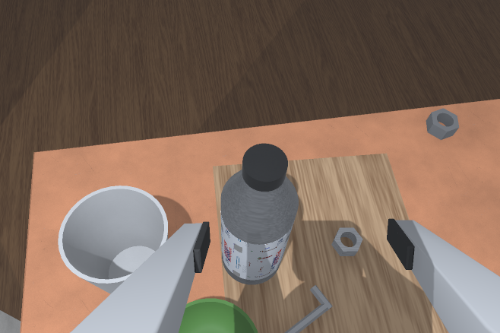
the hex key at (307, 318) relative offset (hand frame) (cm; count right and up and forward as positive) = 3, -18, 20
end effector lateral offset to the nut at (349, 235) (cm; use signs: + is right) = 8
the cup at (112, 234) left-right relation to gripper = left
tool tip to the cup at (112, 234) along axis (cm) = 22
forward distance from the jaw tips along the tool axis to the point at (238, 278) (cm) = 22
